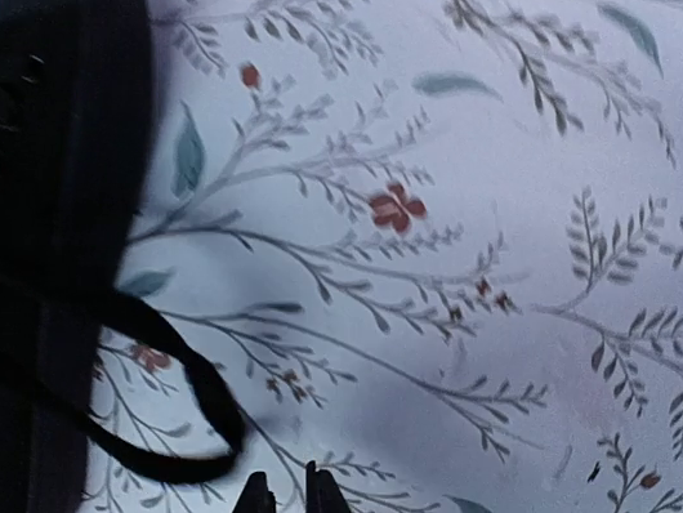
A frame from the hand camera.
Suppose the photo fades out column by column, beginning on the left. Is the shoe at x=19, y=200 gone before the middle of the picture? yes
To set a sponge in the same half of the image as the shoe, should the robot put it in the right or left half? left
